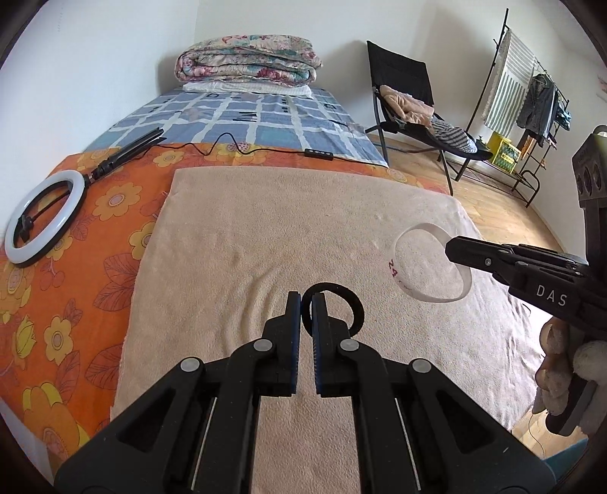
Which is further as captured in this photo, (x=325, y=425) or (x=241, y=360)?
(x=325, y=425)

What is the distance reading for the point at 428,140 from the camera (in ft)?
2.78

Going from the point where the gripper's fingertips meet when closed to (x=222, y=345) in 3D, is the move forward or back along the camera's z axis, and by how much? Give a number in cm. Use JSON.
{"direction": "forward", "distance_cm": 6.8}

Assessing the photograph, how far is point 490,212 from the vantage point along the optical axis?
1292 mm

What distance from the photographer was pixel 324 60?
1.27m

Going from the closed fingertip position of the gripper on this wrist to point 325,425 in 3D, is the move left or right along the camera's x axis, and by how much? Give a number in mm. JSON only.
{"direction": "right", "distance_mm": 19}

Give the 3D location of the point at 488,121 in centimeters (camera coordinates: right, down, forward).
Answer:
(142.0, -91.1, 120.5)

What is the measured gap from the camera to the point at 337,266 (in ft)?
0.97

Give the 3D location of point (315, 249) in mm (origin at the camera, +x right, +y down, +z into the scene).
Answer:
(14, 13, 306)

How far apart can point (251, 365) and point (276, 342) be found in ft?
0.05

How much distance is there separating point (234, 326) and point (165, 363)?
0.08 m

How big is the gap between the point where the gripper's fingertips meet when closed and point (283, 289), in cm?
12.9

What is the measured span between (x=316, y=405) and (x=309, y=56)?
1.21 meters

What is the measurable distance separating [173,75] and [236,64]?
1.489 ft

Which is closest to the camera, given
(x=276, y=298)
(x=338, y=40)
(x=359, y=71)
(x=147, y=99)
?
(x=276, y=298)

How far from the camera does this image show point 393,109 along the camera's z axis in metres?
1.02

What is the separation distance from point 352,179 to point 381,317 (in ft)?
0.89

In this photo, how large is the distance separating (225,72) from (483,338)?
51.46 inches

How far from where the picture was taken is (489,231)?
110.0 cm

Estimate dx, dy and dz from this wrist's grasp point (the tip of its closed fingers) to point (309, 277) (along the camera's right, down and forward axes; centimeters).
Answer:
(0.6, 0.9, 14.4)

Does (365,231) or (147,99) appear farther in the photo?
(147,99)

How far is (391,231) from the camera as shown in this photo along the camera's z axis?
36.6cm

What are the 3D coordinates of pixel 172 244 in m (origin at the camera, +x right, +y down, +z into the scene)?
(-0.167, 0.006, 0.264)

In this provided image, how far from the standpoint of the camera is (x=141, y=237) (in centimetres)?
27.0

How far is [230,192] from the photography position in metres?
0.35

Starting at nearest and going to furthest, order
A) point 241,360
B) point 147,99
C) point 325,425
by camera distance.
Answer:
point 241,360, point 325,425, point 147,99
